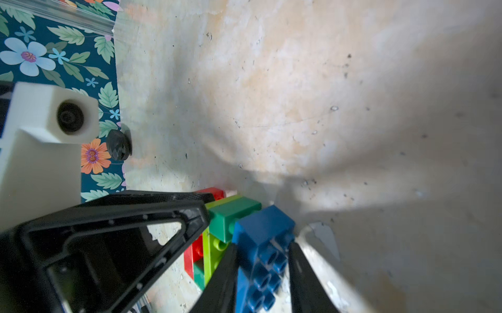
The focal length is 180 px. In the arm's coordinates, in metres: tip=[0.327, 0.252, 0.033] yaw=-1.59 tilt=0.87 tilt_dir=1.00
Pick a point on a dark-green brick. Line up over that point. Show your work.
Dark-green brick: pixel (233, 214)
Going straight down, the gripper lands at: (260, 252)
Error right in the picture ≈ -0.024 m
Error up in the picture ≈ 0.014 m
Picture right, in the arm's axes = (cos(yaw), sin(yaw)) = (cos(-1.59), sin(-1.59)) = (-0.019, -1.000)
Picture up, in the arm's axes = (-sin(yaw), cos(yaw)) = (1.000, -0.019)
Move = error right × picture right + error up × picture up = -0.024 × (-0.019, -1.000) + 0.014 × (1.000, -0.019) = (0.014, 0.024) m
Goal = tip + move = (0.327, 0.252) + (0.014, 0.024) = (0.341, 0.276) m
Length of the move = √(0.014² + 0.024²) = 0.028 m
Lined up before moving (within 0.02 m)? 0.028 ≥ 0.02, so no
